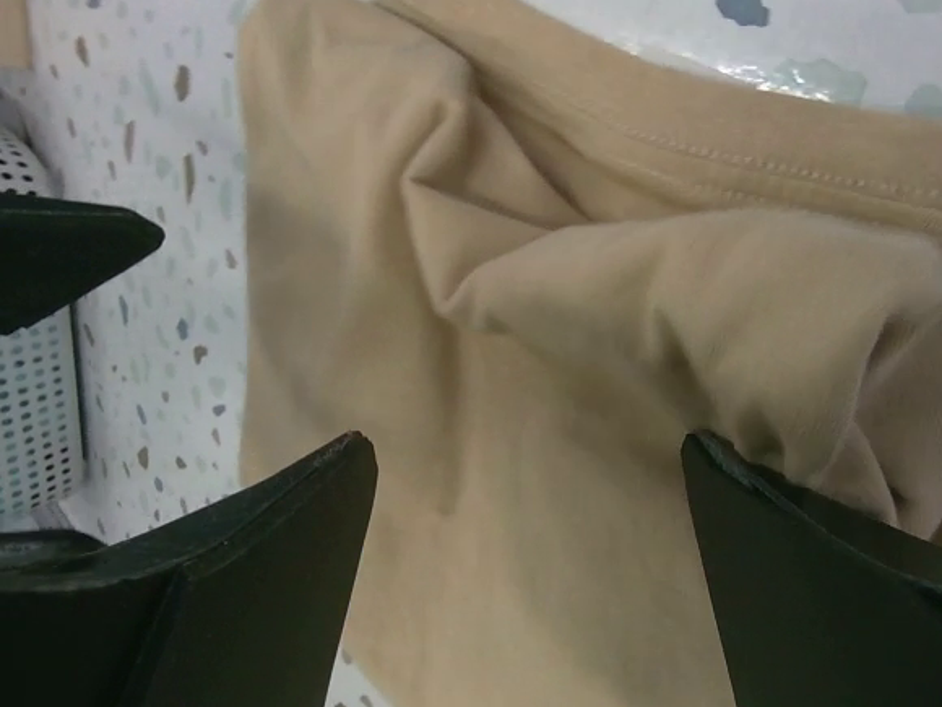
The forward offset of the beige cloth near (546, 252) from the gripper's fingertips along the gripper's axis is 25 mm.
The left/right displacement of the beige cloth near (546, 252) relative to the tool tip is 4 mm right.
